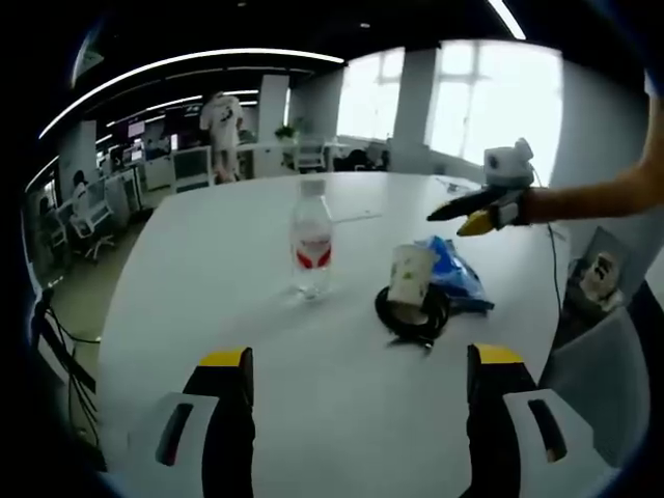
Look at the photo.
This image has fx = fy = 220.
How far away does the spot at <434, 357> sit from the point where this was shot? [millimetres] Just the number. 255
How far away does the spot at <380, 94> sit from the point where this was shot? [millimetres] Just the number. 2951
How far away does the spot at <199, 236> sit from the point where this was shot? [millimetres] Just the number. 450
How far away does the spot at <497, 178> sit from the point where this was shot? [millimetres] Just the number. 263
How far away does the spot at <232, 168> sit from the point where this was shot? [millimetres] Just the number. 2197
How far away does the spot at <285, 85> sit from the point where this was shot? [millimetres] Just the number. 4036
